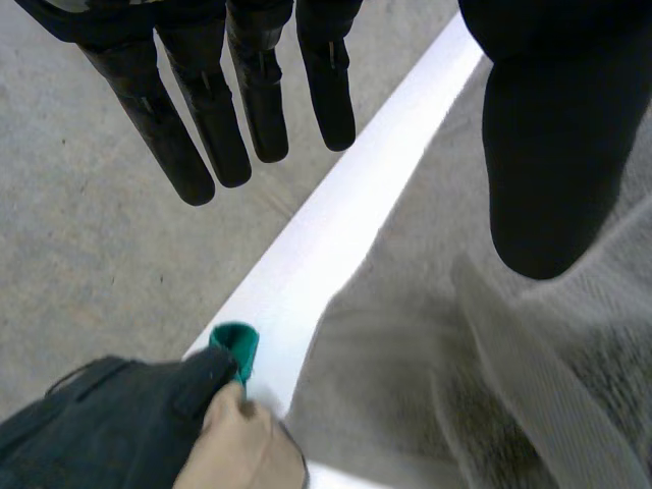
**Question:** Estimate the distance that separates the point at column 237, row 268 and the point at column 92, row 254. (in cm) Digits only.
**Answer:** 21.0

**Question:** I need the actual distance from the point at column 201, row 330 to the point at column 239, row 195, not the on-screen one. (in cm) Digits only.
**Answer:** 22.7

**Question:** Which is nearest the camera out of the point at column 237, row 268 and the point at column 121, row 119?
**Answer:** point at column 121, row 119

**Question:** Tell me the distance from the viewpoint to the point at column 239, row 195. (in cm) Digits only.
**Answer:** 64.2

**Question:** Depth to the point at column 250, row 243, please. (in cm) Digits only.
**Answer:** 65.9

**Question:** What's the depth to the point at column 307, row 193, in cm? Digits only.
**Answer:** 69.2

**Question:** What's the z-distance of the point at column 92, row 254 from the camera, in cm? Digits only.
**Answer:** 56.4

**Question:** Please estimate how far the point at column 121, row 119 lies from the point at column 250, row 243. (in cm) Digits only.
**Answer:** 25.8

